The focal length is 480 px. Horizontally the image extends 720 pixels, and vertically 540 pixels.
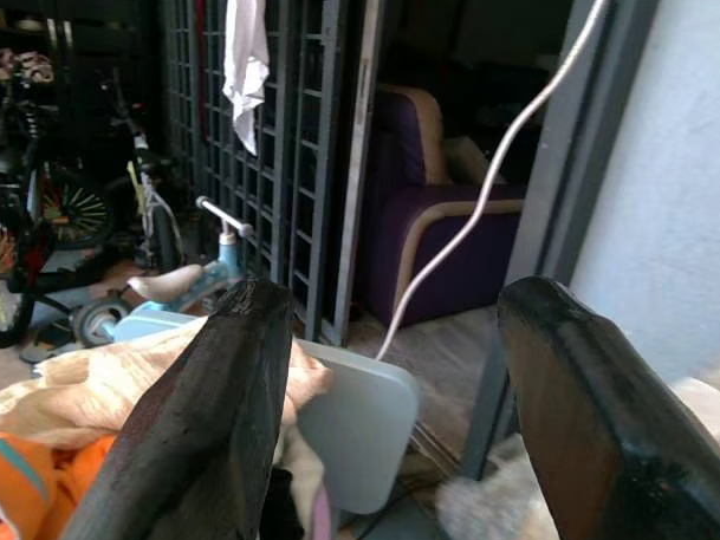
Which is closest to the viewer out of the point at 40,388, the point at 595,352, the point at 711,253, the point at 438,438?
the point at 595,352

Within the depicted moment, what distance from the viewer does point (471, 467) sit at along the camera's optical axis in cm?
93.1

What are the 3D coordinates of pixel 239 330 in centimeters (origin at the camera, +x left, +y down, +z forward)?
(1.8, 0.9, 7.3)

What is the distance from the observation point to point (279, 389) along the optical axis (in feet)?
0.29

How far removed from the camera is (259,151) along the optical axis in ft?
4.89

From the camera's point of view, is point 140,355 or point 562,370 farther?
point 140,355

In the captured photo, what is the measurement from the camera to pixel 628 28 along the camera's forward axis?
0.56 m

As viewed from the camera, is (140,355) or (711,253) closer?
(140,355)

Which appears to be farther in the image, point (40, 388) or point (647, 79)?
point (647, 79)

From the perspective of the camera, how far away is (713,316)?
23.71 inches

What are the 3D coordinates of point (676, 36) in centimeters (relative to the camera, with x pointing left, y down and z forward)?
(-38.6, -28.5, 58.0)

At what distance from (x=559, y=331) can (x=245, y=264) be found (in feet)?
5.27

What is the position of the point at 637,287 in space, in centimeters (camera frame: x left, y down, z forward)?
(-39.5, 2.5, 67.5)

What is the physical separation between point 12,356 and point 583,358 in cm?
173.2

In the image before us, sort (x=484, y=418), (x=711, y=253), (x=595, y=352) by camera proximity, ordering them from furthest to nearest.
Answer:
(x=484, y=418) > (x=711, y=253) > (x=595, y=352)

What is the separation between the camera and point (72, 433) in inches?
13.04

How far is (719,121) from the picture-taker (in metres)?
0.57

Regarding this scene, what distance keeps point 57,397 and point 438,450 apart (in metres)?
1.05

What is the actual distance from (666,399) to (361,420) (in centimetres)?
47.2

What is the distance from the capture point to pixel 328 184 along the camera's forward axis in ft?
4.29

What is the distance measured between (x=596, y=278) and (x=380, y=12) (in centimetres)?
85.7

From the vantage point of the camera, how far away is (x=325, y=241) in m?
1.36
